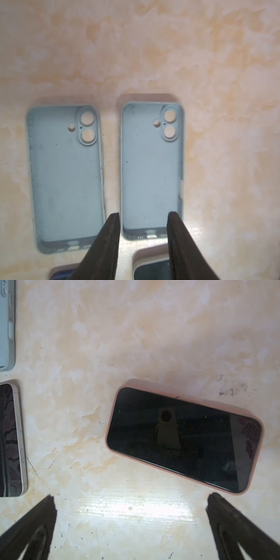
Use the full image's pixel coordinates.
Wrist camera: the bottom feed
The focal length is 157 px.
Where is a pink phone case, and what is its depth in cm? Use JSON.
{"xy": [254, 459], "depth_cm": 14.6}
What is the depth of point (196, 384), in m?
0.170
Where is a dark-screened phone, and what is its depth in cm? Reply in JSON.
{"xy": [180, 440], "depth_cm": 16.3}
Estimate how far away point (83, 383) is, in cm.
20.2
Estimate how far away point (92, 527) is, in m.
0.192
